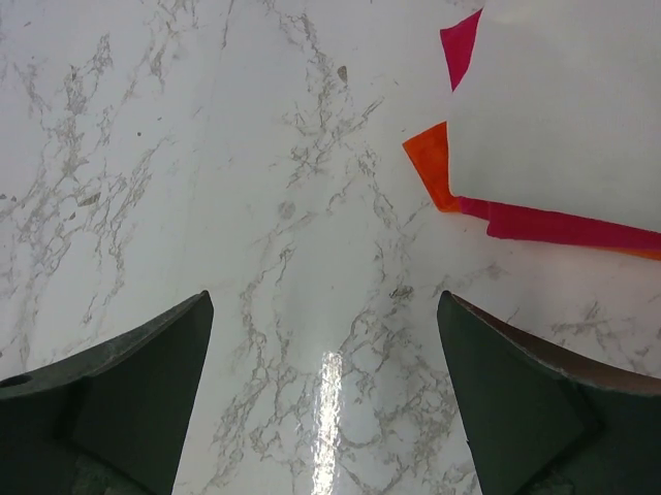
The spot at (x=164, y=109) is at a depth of 34.2 cm.
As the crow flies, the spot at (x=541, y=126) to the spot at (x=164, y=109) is 30.5 cm.
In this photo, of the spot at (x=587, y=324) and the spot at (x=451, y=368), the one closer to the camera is the spot at (x=451, y=368).
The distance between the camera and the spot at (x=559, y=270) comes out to 20.3 cm.
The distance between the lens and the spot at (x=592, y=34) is 13.6 cm.
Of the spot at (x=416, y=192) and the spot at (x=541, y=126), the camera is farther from the spot at (x=416, y=192).
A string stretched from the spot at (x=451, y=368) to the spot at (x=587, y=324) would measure 9.9 cm.
